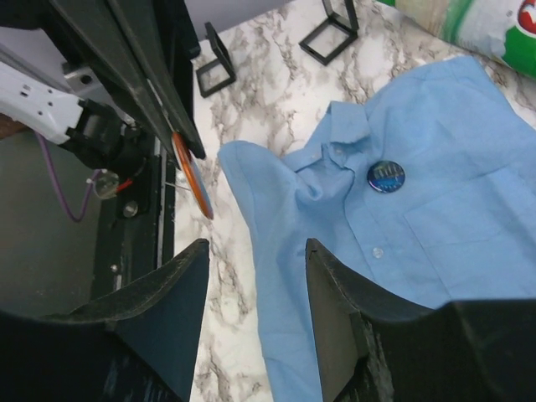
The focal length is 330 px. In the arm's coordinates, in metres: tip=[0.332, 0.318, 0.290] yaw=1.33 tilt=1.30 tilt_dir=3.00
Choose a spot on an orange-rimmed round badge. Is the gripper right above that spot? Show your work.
Orange-rimmed round badge: pixel (182, 155)
Spot straight below the gripper: (347, 305)
Error right in the picture ~ -0.023 m
Error up in the picture ~ 0.036 m
Picture right, in the arm's axes = (cos(yaw), sin(yaw)) = (cos(1.33), sin(1.33)) = (0.238, 0.971)
Picture up, in the arm's axes = (-sin(yaw), cos(yaw)) = (-0.971, 0.238)
Move = error right * picture right + error up * picture up = -0.023 * (0.238, 0.971) + 0.036 * (-0.971, 0.238) = (-0.040, -0.014) m
Goal = tip + move = (0.332, 0.318) + (-0.040, -0.014) = (0.292, 0.304) m
Distance to move = sqrt((-0.040)**2 + (-0.014)**2) = 0.042 m
Lined up (within 0.02 m)? 0.042 >= 0.02, so no
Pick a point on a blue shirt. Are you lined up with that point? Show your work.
Blue shirt: pixel (441, 239)
Spot straight below the gripper: (347, 305)
Error right in the picture ~ 0.109 m
Error up in the picture ~ 0.058 m
Picture right, in the arm's axes = (cos(yaw), sin(yaw)) = (cos(1.33), sin(1.33)) = (0.238, 0.971)
Picture up, in the arm's axes = (-sin(yaw), cos(yaw)) = (-0.971, 0.238)
Move = error right * picture right + error up * picture up = 0.109 * (0.238, 0.971) + 0.058 * (-0.971, 0.238) = (-0.030, 0.120) m
Goal = tip + move = (0.332, 0.318) + (-0.030, 0.120) = (0.302, 0.438) m
Distance to move = sqrt((-0.030)**2 + 0.120**2) = 0.124 m
Lined up (within 0.02 m)? 0.124 >= 0.02, so no
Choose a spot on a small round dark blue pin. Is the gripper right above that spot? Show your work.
Small round dark blue pin: pixel (386, 176)
Spot straight below the gripper: (347, 305)
Error right in the picture ~ 0.065 m
Error up in the picture ~ 0.145 m
Picture right, in the arm's axes = (cos(yaw), sin(yaw)) = (cos(1.33), sin(1.33)) = (0.238, 0.971)
Picture up, in the arm's axes = (-sin(yaw), cos(yaw)) = (-0.971, 0.238)
Move = error right * picture right + error up * picture up = 0.065 * (0.238, 0.971) + 0.145 * (-0.971, 0.238) = (-0.125, 0.098) m
Goal = tip + move = (0.332, 0.318) + (-0.125, 0.098) = (0.207, 0.416) m
Distance to move = sqrt((-0.125)**2 + 0.098**2) = 0.159 m
Lined up (within 0.02 m)? 0.159 >= 0.02, so no
